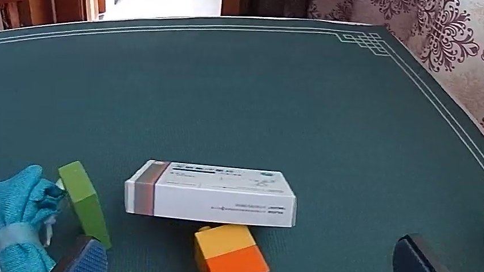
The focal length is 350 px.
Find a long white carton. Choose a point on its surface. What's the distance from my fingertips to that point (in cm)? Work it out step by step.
Where the fingertips would meet: at (251, 227), depth ~ 13.1 cm
Long white carton: at (162, 189), depth ~ 19.8 cm
Forward = object depth - fingertip depth = 19.8 - 13.1 = 6.7 cm
Right of the fingertips ~ -5.2 cm
Down from the fingertips ~ -0.4 cm
Total distance = sqrt(forward**2 + right**2 + down**2) = sqrt(6.7**2 + (-5.2)**2 + (-0.4)**2) = 8.5 cm
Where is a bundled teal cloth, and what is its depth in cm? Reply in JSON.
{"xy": [13, 209], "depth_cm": 16.1}
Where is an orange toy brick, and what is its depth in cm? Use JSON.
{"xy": [228, 258], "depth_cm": 19.0}
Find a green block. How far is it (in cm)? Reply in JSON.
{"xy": [73, 176], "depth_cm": 18.1}
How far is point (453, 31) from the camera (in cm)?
42.5
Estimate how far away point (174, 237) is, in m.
0.23
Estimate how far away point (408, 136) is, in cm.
34.5
